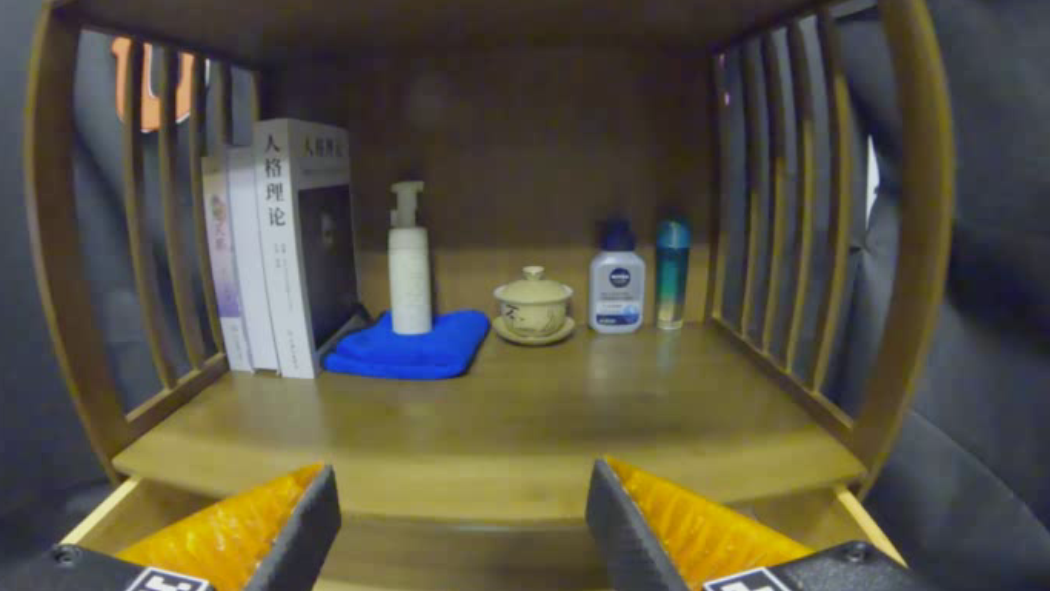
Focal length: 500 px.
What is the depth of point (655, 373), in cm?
43.1
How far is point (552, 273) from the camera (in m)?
0.573
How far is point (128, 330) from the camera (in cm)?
103.0
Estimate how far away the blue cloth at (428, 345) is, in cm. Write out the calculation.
Real size ≈ 13.9 cm
Edges: (337, 345), (478, 345)
Size in the image = 478 − 337 = 141 px
Depth = focal length × real size ÷ size in the image = 500 × 13.9 ÷ 141 = 49.3 cm
